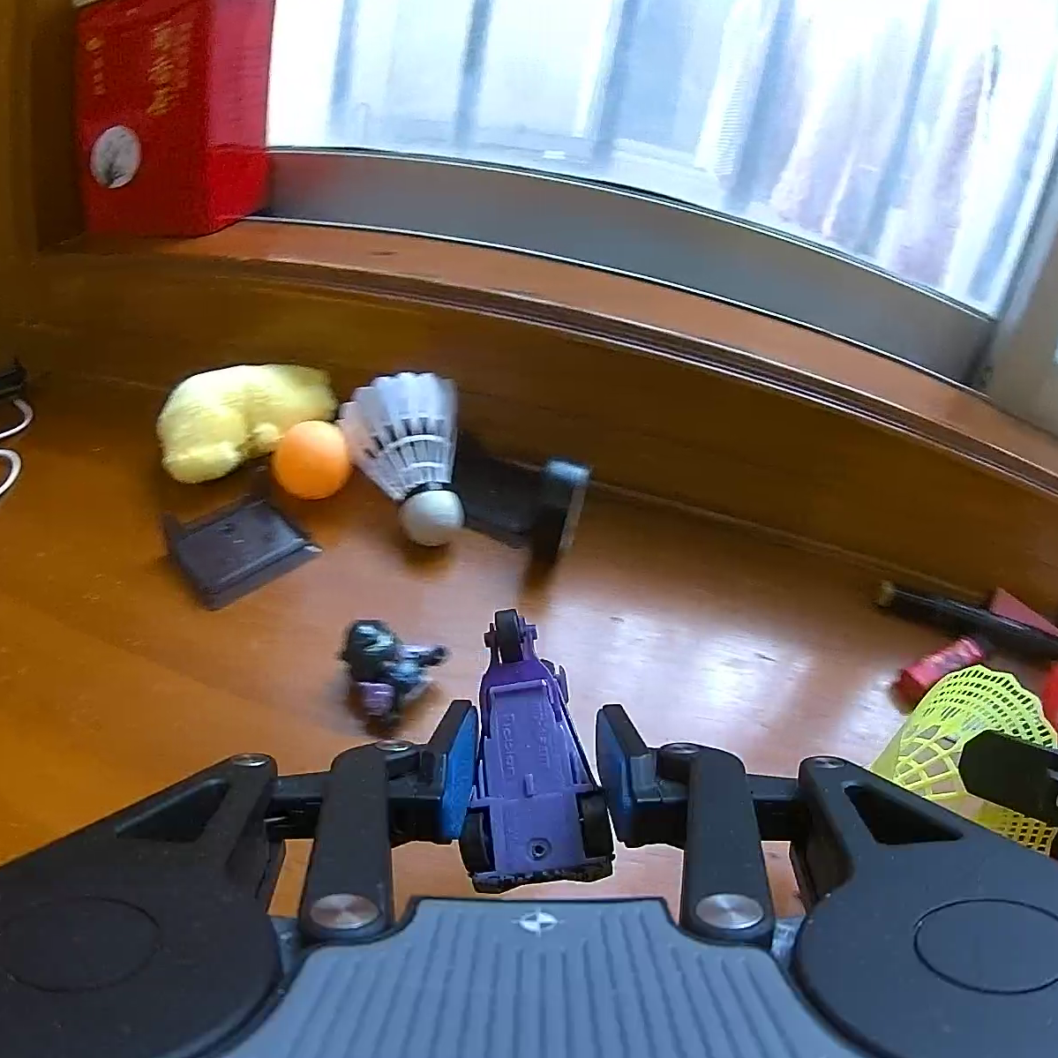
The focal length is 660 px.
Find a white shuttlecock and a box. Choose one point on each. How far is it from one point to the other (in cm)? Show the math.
White shuttlecock: at (397, 423), depth ≈ 31.7 cm
Box: at (171, 60), depth ≈ 27.8 cm
Gap across the image ≈ 30.1 cm
Depth gap = 31.7 − 27.8 = 3.9 cm
Total distance = √(gap across the image² + depth gap²) = √(30.1² + 3.9²) = 30.4 cm
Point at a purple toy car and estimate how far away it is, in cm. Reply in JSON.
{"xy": [539, 821], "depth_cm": 11.2}
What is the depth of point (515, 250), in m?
0.396
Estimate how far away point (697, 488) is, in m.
0.365
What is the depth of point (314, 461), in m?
0.312
